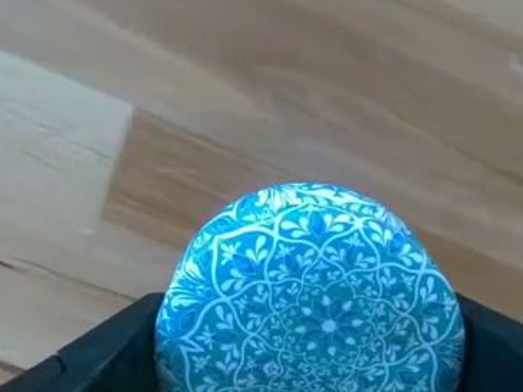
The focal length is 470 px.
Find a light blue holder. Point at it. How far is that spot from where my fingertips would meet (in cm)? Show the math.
Where the fingertips would meet: pixel (308, 312), depth: about 10.9 cm
Light blue holder: pixel (311, 323), depth: about 8.5 cm
Ahead = object depth - fingertip depth = 8.5 - 10.9 = -2.4 cm
Right of the fingertips: about -0.2 cm
Down from the fingertips: about -0.2 cm
Total distance = sqrt(ahead^2 + right^2 + down^2) = sqrt((-2.4)^2 + (-0.2)^2 + (-0.2)^2) = 2.4 cm
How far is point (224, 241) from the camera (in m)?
0.083
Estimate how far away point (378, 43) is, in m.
0.109
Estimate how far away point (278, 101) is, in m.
0.115
